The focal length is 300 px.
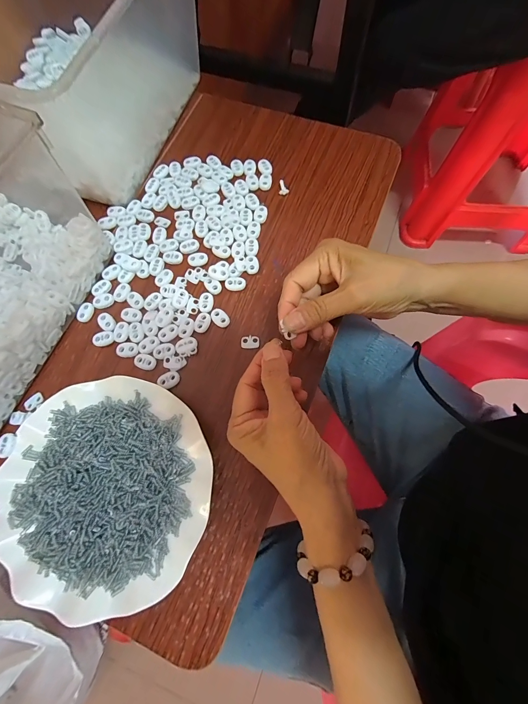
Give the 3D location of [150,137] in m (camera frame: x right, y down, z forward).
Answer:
(-0.144, -0.273, 0.379)

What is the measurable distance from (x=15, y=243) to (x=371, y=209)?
42.0cm

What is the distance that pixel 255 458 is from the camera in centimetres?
22.0

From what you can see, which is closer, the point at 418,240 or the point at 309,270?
the point at 309,270

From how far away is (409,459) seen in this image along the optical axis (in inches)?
15.80

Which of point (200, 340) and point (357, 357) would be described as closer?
point (200, 340)

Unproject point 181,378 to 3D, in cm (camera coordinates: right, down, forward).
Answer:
(-8.4, 2.7, 30.3)

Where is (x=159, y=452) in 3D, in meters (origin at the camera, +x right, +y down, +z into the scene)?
(-0.094, 0.090, 0.268)

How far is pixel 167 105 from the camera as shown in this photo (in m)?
0.398

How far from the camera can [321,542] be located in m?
0.196

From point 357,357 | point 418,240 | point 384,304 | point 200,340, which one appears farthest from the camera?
point 418,240

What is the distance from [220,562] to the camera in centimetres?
25.7

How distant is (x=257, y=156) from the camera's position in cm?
37.8

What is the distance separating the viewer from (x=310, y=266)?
0.251 meters

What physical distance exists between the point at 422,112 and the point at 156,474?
1456 mm

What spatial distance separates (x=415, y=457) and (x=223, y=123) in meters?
0.516

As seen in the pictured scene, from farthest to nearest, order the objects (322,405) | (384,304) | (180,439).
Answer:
(322,405)
(180,439)
(384,304)

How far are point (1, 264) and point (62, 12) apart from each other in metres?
0.406

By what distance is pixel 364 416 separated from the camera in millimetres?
415

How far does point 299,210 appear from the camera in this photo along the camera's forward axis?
13.95 inches

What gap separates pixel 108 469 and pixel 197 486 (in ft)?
0.272

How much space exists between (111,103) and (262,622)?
620 mm

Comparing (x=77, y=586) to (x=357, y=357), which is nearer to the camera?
(x=77, y=586)
